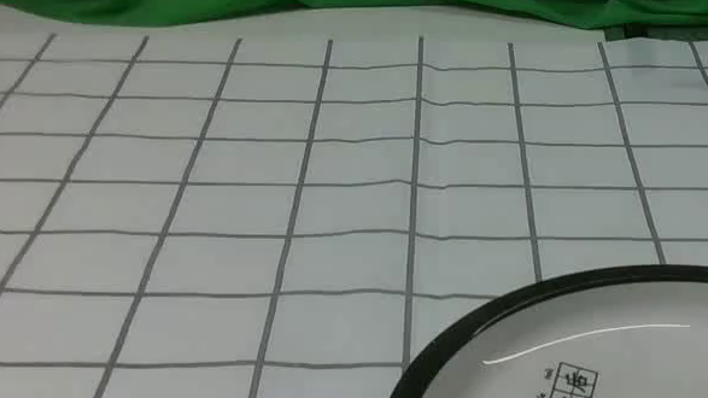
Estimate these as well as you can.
how far is the spot at column 3, row 156 from the spot at column 688, row 133 in real life Answer: 300 mm
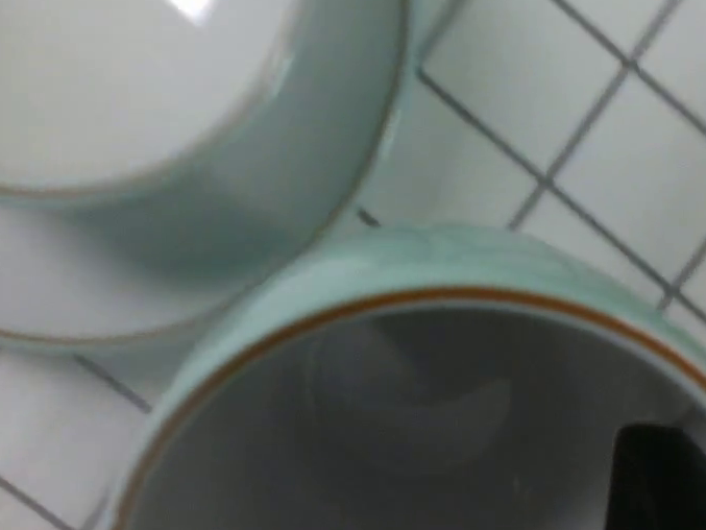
how far is the spot at column 349, row 113 from the spot at column 545, row 4 in real life Answer: 66 mm
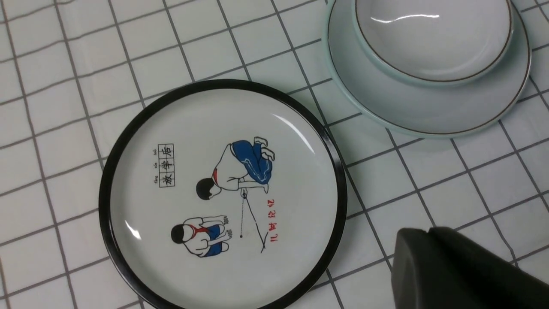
how far is the spot at column 463, row 179 from the spot at column 361, row 77 in real life Answer: 122 mm
